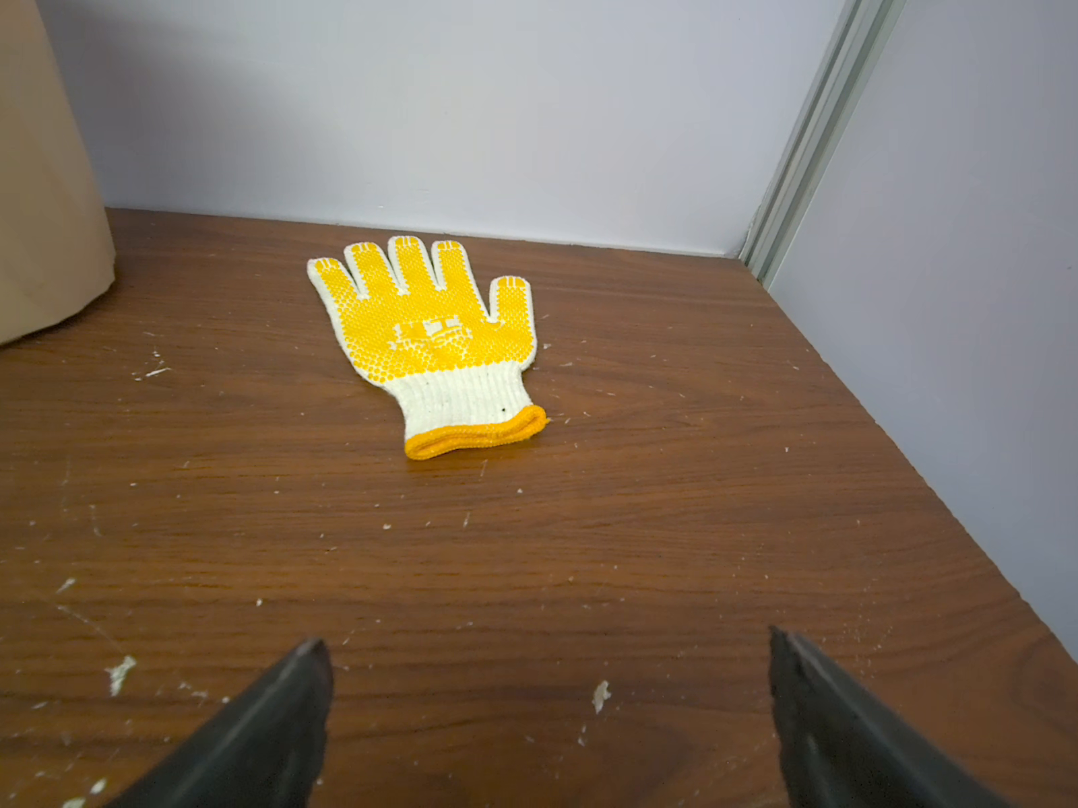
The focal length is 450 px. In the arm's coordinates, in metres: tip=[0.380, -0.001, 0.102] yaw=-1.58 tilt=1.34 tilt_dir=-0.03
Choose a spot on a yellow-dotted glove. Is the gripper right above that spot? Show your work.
Yellow-dotted glove: at (446, 355)
Where the gripper would land: (519, 780)
Offset right in the image ~ -0.053 m
Offset up in the image ~ 0.194 m
Image right, in the arm's axes = (cos(yaw), sin(yaw)) = (cos(-1.58), sin(-1.58)) = (-0.009, -1.000)
Image up, in the arm's axes = (-sin(yaw), cos(yaw)) = (1.000, -0.009)
Move = offset right * image right + offset up * image up = -0.053 * (-0.009, -1.000) + 0.194 * (1.000, -0.009) = (0.194, 0.051) m
New position = tip + move = (0.380, -0.001) + (0.194, 0.051) = (0.574, 0.050) m
Distance to move = sqrt(0.194**2 + 0.051**2) = 0.201 m
Lined up (within 0.02 m)? 0.201 >= 0.02, so no
